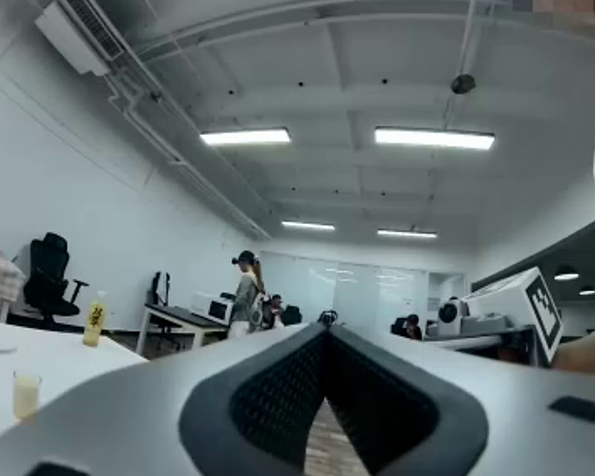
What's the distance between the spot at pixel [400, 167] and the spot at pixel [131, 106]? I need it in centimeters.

approx 421.1cm

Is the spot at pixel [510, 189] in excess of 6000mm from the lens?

no

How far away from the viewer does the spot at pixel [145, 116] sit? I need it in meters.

About 3.132m.

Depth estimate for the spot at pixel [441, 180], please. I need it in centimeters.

It's 423.2cm away.

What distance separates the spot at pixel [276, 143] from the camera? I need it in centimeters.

Estimated at 428.4cm.

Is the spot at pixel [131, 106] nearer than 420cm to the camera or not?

yes

